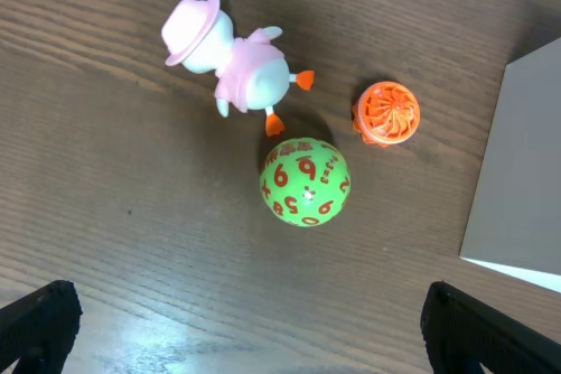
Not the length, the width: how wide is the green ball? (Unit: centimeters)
6.3 centimetres.
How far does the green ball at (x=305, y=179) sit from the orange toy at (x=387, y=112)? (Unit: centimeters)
10.6 centimetres.
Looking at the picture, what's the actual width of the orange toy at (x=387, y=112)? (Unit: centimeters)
5.3 centimetres.
